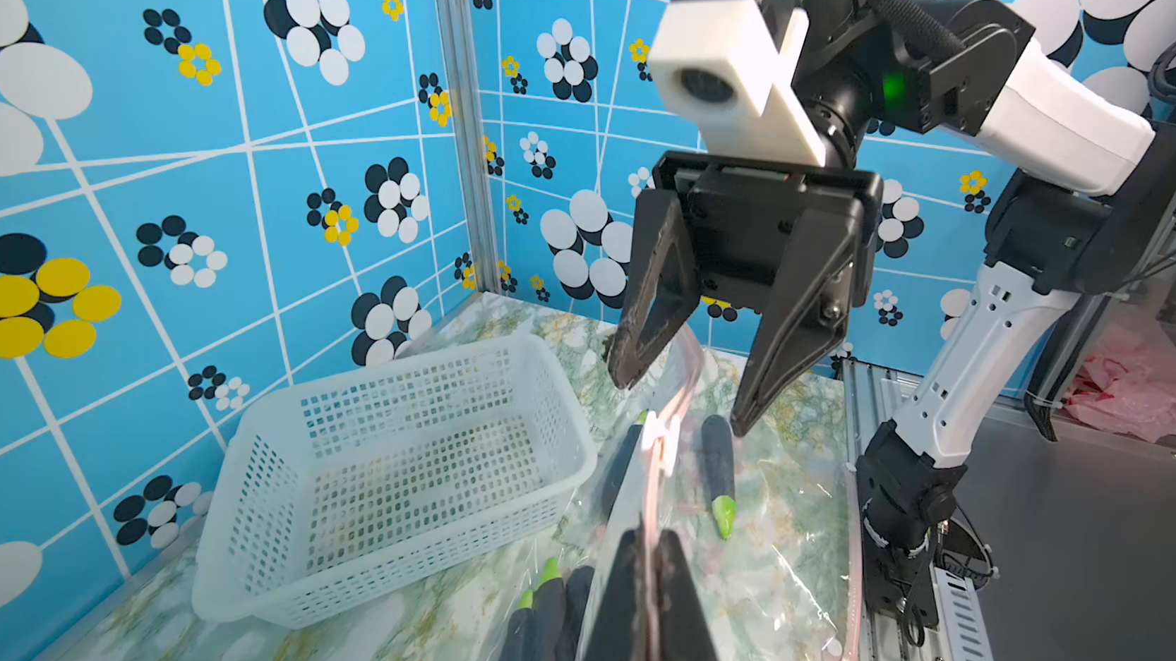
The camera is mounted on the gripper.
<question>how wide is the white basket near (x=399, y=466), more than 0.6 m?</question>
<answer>No.</answer>
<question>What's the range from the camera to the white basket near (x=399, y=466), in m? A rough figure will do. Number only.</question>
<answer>0.62</answer>
